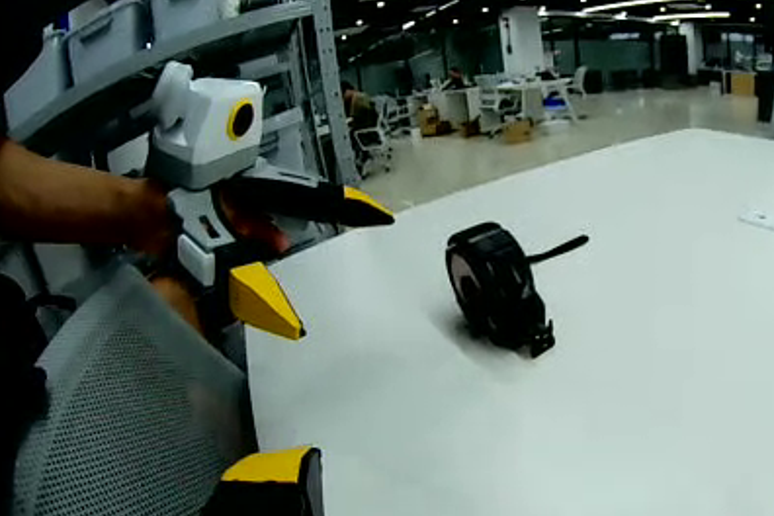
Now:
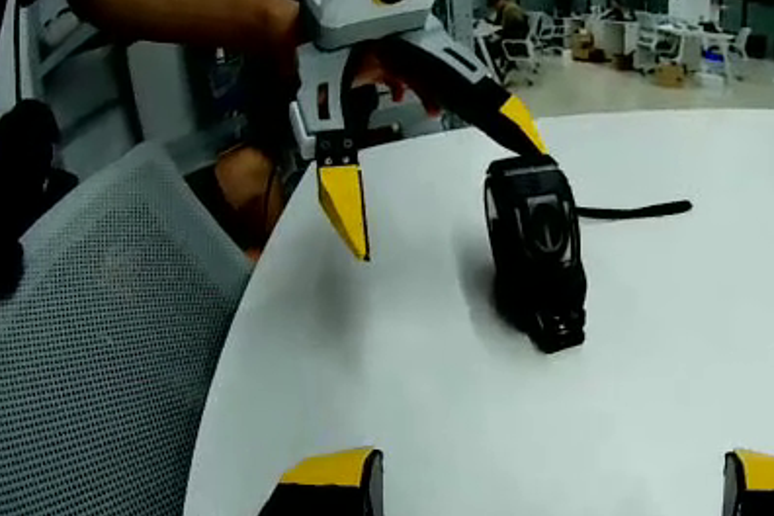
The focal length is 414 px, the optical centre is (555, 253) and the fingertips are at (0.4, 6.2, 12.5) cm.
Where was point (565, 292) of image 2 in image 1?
[531, 314]
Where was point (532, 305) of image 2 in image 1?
[514, 328]
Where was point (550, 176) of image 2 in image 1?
[502, 235]
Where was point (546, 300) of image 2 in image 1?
[522, 321]
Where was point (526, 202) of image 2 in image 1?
[494, 255]
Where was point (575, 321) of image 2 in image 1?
[545, 330]
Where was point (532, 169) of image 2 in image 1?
[488, 233]
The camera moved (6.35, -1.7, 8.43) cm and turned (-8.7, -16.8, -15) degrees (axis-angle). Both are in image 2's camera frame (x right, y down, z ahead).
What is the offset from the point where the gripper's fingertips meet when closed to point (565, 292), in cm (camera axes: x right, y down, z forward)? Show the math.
Same point in image 1: (531, 314)
Lens distortion: small
Without the rotation = (531, 314) rotated by (8.7, 16.8, 15) degrees = (646, 259)
Shift in x = 646 − 565 = 81 px
Pixels from centre = 646 − 555 = 91 px
Depth = (focal length × move right − pixels from centre × move ahead) / shift = (414 × 6.35 − 91 × 8.43) / 81 = (2628.9 − 767.13) / 81 = 1861.77 / 81 = 23.0 cm
Right of the camera = (x − centre x) × depth / focal length = (565 − 555) × 23.0 / 414 = 0.6 cm
Down from the camera = (y − centre y) × depth / focal length = (292 − 253) × 23.0 / 414 = 2.2 cm
Offset = (right, down, depth) − fingertips = (0.6, 2.2, 23.0) − (0.4, 6.2, 12.5) = (0.2, -4.0, 10.5) cm
Between the fingers? no
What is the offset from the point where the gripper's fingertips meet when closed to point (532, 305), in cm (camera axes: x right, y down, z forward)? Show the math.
Same point in image 1: (514, 328)
Lens distortion: small
Without the rotation = (514, 328) rotated by (8.7, 16.8, 15) degrees = (625, 268)
Shift in x = 625 − 532 = 93 px
Pixels from centre = 625 − 555 = 70 px
Depth = (focal length × move right − pixels from centre × move ahead) / shift = (414 × 6.35 − 70 × 8.43) / 93 = (2628.9 − 590.1) / 93 = 2038.8 / 93 = 21.9 cm
Right of the camera = (x − centre x) × depth / focal length = (532 − 555) × 21.9 / 414 = -1.2 cm
Down from the camera = (y − centre y) × depth / focal length = (305 − 253) × 21.9 / 414 = 2.8 cm
Offset = (right, down, depth) − fingertips = (-1.2, 2.8, 21.9) − (0.4, 6.2, 12.5) = (-1.6, -3.4, 9.4) cm
Between the fingers? no
